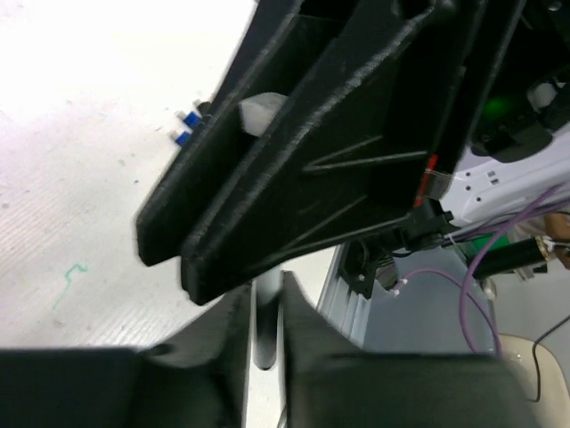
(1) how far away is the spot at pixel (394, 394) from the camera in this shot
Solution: Its depth is about 3.1 cm.
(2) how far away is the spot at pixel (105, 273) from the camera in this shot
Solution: Its depth is about 26.6 cm.
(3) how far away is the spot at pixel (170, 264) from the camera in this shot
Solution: Its depth is about 31.0 cm.
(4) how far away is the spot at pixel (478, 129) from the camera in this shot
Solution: Its depth is about 20.1 cm.
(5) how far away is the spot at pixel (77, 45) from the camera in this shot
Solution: Its depth is about 32.2 cm.
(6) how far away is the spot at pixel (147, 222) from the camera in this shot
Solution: Its depth is about 7.7 cm.
